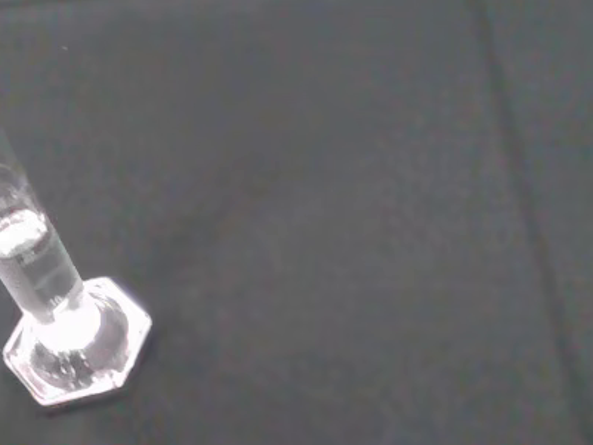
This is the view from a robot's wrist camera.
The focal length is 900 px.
Does the point at <232, 101> or the point at <31, 337> sit farther from the camera?
The point at <232, 101>
From the viewpoint of this shot, is the point at <6, 107> under 80 centimetres away? Yes or no?
Yes
i need the depth for the point at <237, 172>
Answer in centimetres.
43.9 centimetres
what is distance of the point at <98, 58> to the camera
Answer in centimetres.
51.3 centimetres
Camera-to-point at <65, 392> range? Answer in centimetres.
36.6 centimetres
Guess how far the point at <184, 368> is from the lens. Answer in centimetres.
37.0 centimetres
Tell me how far it is between the point at <98, 58> and the point at <237, 172>. Answer in centimetres.
13.1 centimetres
